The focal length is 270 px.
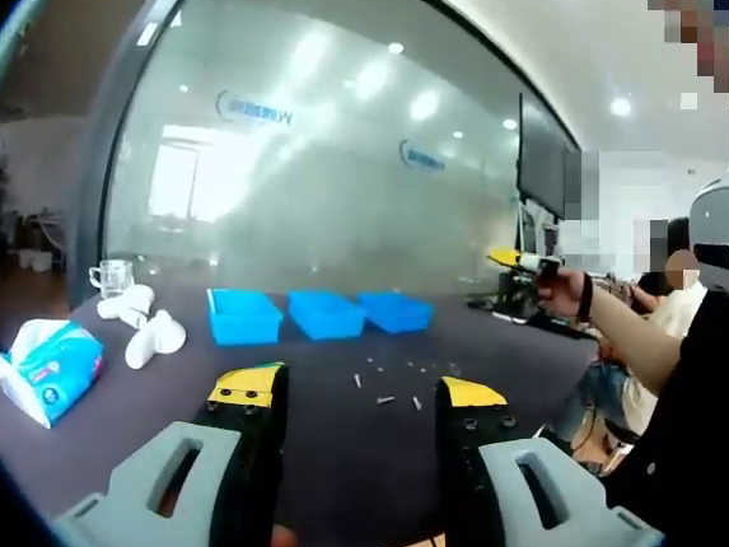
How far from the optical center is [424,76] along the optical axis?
2.941ft

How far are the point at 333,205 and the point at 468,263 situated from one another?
2.407ft

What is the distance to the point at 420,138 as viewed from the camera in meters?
0.942

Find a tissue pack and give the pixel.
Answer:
(51,365)

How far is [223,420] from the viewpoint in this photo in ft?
0.222

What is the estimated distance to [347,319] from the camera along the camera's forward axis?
0.505m

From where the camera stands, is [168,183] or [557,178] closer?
[168,183]

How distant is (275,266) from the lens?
76.5 centimetres

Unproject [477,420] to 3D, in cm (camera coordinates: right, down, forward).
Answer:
(3.6, 4.8, 7.2)

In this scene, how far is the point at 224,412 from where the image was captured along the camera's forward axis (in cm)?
7.2

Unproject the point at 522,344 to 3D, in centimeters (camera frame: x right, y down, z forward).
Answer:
(37.4, 17.4, 54.9)

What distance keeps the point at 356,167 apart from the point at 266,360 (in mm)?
676

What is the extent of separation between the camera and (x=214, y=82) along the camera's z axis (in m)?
0.537

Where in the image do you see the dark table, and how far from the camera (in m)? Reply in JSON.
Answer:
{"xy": [331, 443], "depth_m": 0.225}

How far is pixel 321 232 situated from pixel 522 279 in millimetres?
691

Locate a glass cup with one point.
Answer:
(111, 274)

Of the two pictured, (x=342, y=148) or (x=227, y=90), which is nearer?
(x=227, y=90)

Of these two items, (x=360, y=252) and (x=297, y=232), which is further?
(x=360, y=252)

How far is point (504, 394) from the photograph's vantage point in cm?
33.2

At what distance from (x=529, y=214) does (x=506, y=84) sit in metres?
1.000
